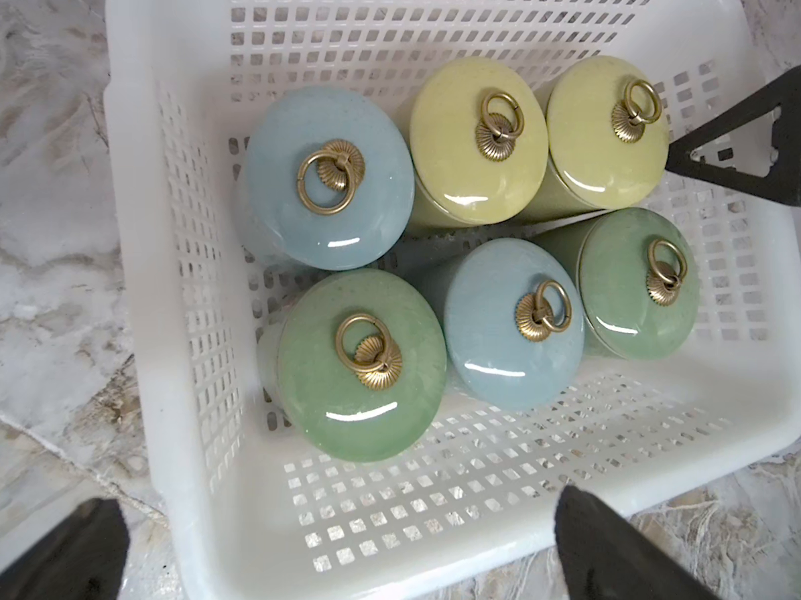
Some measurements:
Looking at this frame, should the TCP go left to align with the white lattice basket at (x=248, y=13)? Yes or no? Yes
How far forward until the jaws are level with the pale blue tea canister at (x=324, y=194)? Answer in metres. 0.116 metres
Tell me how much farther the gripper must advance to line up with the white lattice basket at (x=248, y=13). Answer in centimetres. 17.2 centimetres
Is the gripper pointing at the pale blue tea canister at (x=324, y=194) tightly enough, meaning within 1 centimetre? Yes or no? No
